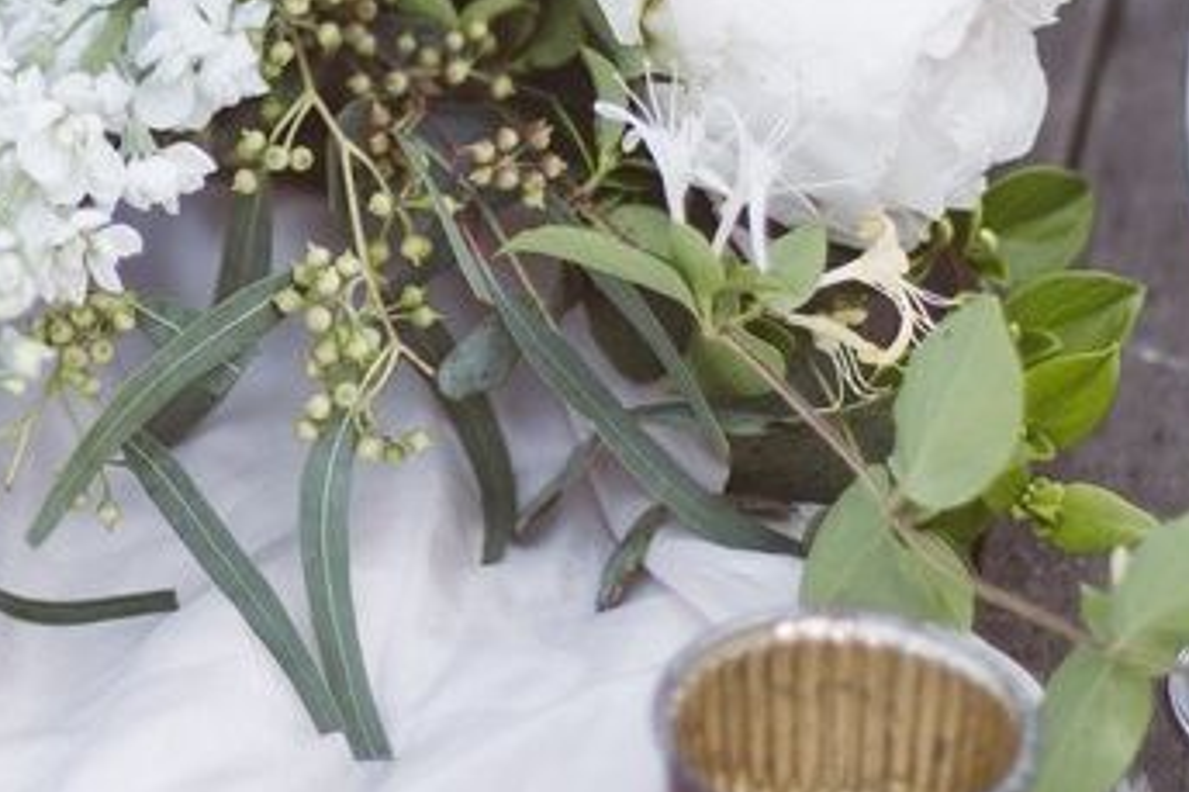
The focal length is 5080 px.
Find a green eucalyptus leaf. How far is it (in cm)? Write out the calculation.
Position in the image: (599, 402)
Edges: (433, 191), (769, 551)
Size in the image = √((769 - 433)² + (551 - 191)²) = 492 px
Physical size ≈ 9.3 cm
Depth = focal length × physical size / size in the image = 5080 × 9.3 / 492 = 96.0 cm
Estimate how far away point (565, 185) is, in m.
0.995
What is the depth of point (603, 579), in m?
0.972
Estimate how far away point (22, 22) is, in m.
0.971
